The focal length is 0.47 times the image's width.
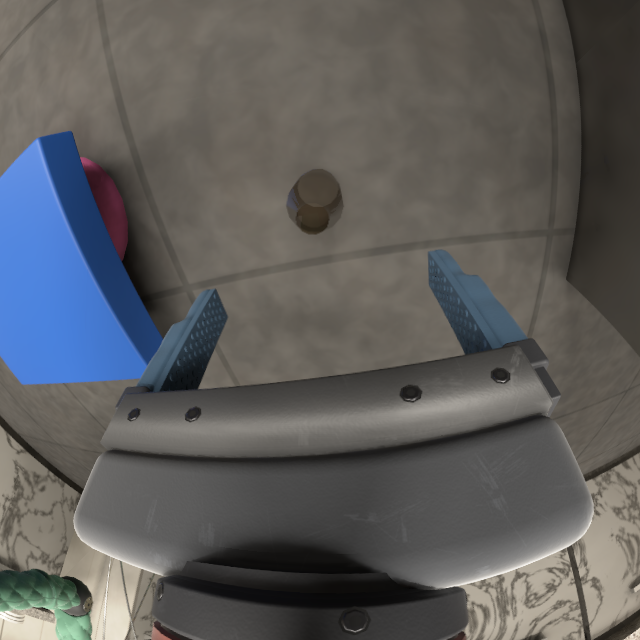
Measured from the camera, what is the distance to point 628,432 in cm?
70.2

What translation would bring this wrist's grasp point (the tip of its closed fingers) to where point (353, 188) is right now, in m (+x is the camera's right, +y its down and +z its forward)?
(0.035, -0.123, 0.147)

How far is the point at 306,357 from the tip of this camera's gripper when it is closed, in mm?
302

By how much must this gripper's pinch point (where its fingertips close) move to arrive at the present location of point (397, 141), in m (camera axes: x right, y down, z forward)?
(0.080, -0.167, 0.113)

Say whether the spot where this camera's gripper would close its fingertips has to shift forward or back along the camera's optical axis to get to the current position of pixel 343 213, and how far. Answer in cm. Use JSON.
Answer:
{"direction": "forward", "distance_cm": 16.4}

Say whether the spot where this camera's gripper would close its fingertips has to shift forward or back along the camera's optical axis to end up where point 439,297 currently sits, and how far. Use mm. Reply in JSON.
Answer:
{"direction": "back", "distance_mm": 20}

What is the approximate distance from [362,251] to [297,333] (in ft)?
0.488

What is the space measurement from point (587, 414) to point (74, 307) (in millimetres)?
1099

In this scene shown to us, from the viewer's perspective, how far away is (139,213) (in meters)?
0.313

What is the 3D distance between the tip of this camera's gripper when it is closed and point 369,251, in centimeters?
20.8

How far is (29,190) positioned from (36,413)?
0.995 m

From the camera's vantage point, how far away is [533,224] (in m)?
0.304

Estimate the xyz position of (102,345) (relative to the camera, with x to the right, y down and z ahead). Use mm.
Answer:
(-242, 28, 270)

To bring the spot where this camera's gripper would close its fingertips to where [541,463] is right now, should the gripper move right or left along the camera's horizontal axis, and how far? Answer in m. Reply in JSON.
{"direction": "right", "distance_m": 0.037}

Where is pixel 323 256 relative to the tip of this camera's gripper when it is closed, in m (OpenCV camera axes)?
(0.004, -0.057, 0.196)

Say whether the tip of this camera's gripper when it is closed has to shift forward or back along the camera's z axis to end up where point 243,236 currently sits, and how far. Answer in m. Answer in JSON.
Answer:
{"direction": "forward", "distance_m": 0.182}

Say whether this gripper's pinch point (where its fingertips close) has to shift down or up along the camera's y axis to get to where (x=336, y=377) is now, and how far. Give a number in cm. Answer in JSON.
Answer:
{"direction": "down", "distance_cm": 3.1}

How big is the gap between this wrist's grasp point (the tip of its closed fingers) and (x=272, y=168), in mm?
204

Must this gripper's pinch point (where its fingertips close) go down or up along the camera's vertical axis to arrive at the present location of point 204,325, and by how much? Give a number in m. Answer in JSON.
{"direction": "down", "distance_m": 0.021}

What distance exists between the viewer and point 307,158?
0.280 meters
